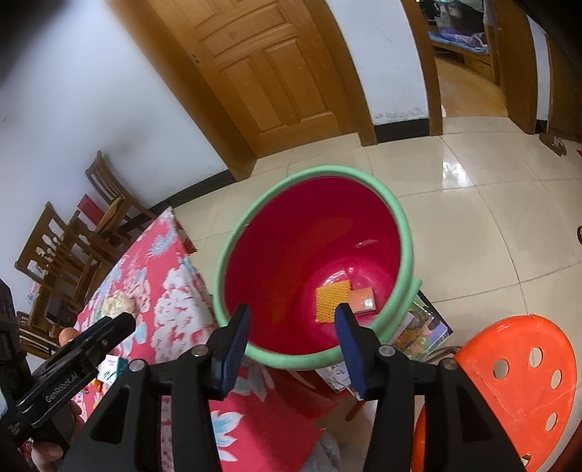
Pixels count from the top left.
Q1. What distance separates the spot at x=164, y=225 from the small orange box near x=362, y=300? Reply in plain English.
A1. Roughly 41.6 cm in a straight line.

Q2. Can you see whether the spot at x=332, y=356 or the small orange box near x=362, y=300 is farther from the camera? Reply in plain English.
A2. the small orange box near x=362, y=300

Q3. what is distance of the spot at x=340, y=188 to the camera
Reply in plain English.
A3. 28.4 cm or so.

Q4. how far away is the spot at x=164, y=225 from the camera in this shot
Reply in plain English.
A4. Around 41.0 cm.

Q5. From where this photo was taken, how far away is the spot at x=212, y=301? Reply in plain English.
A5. Roughly 28.4 cm.

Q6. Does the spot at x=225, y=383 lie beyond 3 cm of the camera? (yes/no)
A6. Yes

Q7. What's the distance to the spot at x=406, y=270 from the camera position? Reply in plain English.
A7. 18.2 cm or so.

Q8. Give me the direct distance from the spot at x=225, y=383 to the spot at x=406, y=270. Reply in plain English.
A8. Close to 17.5 cm.

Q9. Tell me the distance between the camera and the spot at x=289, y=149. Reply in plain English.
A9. Approximately 149.4 cm.

